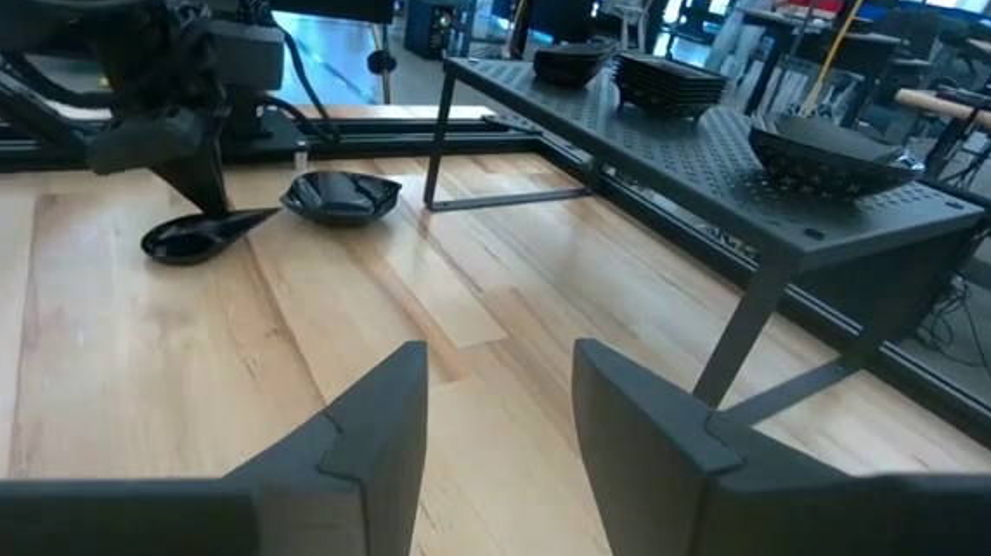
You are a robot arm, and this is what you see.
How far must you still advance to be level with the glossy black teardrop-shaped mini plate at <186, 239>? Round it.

28 centimetres

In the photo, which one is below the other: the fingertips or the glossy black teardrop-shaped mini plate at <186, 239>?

The fingertips

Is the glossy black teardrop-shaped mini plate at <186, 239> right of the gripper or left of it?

Left

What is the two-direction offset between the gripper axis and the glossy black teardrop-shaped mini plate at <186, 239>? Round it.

Left: 20 centimetres / down: 6 centimetres

